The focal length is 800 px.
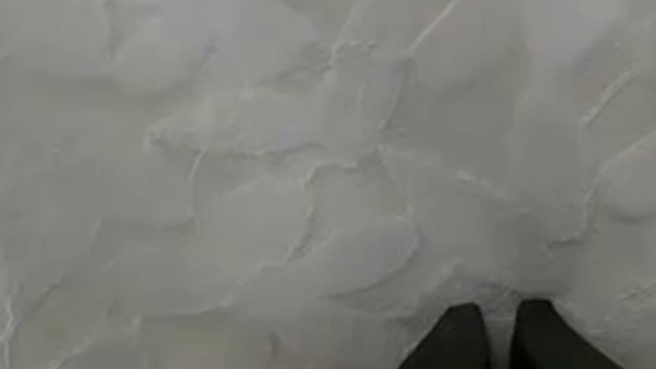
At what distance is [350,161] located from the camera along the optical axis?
0.105m

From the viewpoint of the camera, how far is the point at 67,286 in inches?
4.39

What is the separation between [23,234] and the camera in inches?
4.45

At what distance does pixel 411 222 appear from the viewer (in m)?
0.104

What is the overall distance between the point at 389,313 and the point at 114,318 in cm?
3.7

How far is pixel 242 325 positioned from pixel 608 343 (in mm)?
48

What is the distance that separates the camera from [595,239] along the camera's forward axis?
100mm

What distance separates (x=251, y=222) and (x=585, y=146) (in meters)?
0.045

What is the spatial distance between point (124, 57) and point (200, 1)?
0.53 inches

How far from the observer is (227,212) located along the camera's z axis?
0.108 metres

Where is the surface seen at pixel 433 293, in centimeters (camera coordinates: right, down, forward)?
(1.4, 1.4, 10.3)

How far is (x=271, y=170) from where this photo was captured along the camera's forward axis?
10.7 centimetres

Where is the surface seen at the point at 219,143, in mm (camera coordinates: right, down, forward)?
(-14, -5, 109)

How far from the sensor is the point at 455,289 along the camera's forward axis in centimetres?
10.3

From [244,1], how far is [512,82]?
37 mm

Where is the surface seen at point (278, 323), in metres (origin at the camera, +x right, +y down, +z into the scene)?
(-0.006, 0.018, 0.106)

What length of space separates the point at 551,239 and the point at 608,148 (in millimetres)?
14

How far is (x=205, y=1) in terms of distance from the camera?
0.361ft
